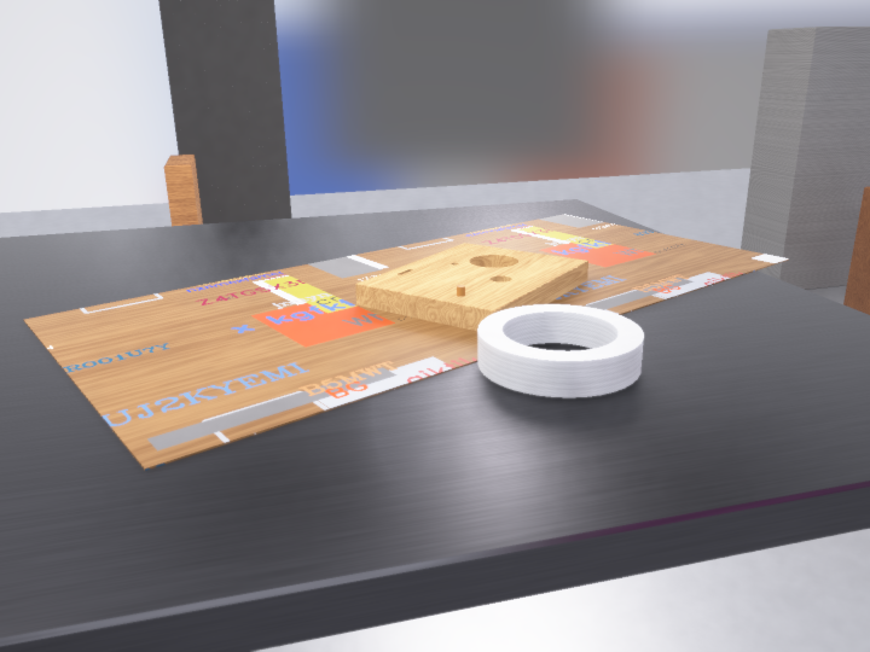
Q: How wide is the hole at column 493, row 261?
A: about 4.5 cm
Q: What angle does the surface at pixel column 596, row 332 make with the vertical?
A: about 0°
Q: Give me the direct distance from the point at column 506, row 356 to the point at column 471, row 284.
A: about 16.4 cm
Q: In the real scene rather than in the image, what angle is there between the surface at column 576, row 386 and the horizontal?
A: about 90°
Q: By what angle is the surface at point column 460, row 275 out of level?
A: about 0°
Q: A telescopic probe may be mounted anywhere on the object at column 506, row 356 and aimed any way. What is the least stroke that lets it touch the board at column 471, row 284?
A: about 1.4 cm
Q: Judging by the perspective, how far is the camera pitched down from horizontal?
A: about 20°
